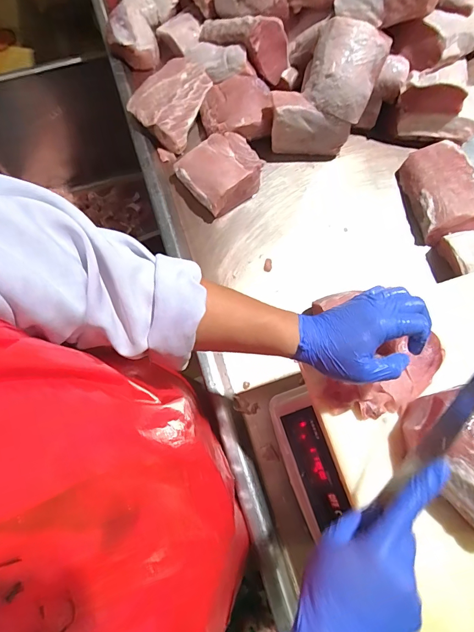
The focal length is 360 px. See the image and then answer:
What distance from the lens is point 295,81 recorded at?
0.787 meters

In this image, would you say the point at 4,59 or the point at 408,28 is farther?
the point at 4,59

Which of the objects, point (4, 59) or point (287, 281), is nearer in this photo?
point (287, 281)

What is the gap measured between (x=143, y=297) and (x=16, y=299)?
0.393ft

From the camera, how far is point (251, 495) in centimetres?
54.4

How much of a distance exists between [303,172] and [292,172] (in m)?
0.023

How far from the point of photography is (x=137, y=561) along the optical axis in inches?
8.97

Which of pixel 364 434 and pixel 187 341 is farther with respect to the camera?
pixel 364 434

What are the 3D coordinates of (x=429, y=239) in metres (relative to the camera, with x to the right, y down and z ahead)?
(0.358, -0.142, 0.671)

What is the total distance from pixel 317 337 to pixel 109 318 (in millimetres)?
204

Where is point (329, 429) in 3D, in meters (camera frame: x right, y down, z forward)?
(0.106, 0.130, 0.415)

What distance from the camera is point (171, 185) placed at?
0.748 meters

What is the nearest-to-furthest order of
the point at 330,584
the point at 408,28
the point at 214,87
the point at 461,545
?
1. the point at 330,584
2. the point at 461,545
3. the point at 408,28
4. the point at 214,87

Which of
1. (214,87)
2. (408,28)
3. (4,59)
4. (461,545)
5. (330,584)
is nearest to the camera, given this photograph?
(330,584)

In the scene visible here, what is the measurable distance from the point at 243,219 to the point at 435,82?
0.421m

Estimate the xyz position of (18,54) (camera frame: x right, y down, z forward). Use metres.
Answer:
(-1.250, -1.500, 2.075)

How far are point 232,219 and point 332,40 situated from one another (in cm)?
34.8

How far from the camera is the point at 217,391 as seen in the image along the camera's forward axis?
0.596m

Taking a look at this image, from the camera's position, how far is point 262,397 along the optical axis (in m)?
0.612

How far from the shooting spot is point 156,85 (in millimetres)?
743

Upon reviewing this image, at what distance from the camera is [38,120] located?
3.945 feet

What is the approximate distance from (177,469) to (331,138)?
669mm

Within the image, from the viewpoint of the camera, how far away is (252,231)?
2.322ft
